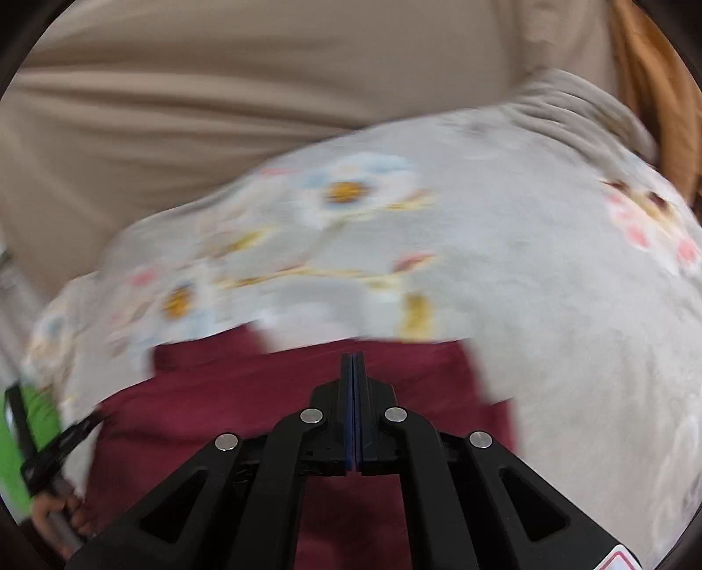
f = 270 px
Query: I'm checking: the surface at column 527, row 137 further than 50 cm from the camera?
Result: no
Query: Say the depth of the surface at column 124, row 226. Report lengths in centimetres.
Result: 46.3 cm
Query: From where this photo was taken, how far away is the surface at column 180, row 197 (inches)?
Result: 18.4 in
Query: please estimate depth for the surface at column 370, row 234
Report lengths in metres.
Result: 0.311 m
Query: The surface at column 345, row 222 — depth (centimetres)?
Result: 32.7 cm
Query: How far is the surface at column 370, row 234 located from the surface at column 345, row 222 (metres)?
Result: 0.038 m
